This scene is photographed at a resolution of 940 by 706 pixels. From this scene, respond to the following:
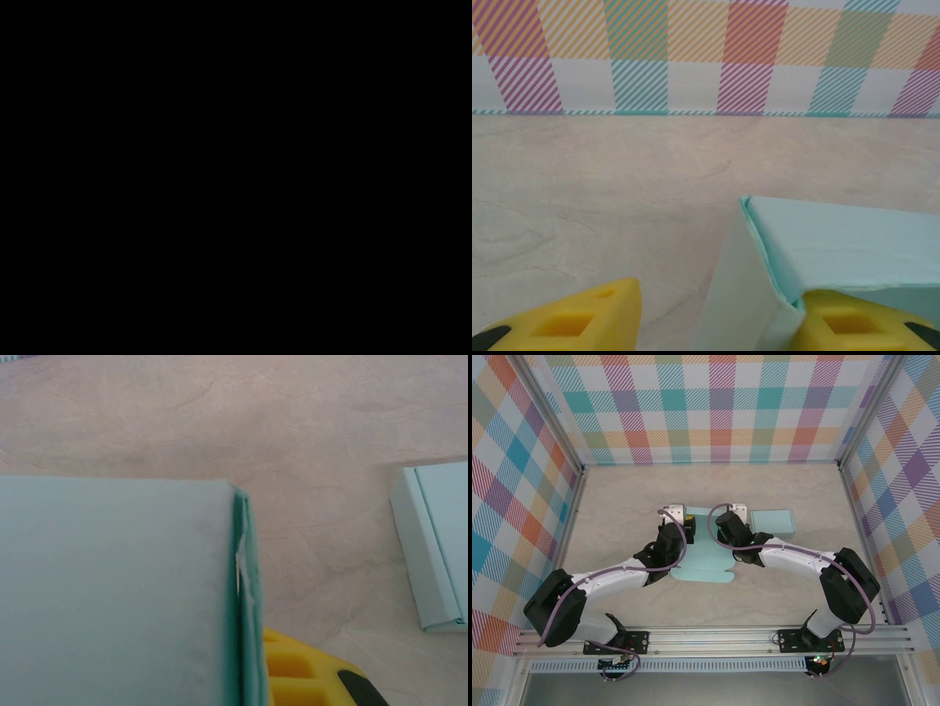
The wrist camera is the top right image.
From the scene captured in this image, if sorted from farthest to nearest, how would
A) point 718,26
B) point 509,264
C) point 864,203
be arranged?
point 718,26, point 864,203, point 509,264

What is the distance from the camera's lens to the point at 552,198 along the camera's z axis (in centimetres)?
34.9

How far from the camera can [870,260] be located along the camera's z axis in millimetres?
76

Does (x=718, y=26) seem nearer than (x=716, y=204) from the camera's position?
No

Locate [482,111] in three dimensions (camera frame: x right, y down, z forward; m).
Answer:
(-0.365, -0.104, 0.485)

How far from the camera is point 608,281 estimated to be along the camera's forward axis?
11.05 inches

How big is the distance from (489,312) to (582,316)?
25.1 centimetres

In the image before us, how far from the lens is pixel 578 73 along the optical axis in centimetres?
46.7

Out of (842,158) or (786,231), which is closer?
(786,231)

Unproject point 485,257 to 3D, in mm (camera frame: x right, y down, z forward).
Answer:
(-214, 80, 286)

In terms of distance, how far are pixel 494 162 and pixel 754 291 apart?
1.386 feet

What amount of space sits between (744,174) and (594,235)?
205 millimetres

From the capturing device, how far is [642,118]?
1.606 feet

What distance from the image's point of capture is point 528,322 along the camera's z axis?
64 millimetres

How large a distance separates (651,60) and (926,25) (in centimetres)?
44.8

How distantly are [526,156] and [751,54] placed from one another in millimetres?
367

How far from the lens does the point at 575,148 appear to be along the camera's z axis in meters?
0.418

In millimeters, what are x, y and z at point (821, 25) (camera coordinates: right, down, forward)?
(179, -234, 469)

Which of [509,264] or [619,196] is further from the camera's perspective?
[619,196]

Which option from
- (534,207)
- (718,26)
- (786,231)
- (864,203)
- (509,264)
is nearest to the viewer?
(786,231)

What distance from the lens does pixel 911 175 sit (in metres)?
0.443

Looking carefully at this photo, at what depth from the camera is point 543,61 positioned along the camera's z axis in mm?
447

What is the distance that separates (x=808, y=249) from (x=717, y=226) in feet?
0.882
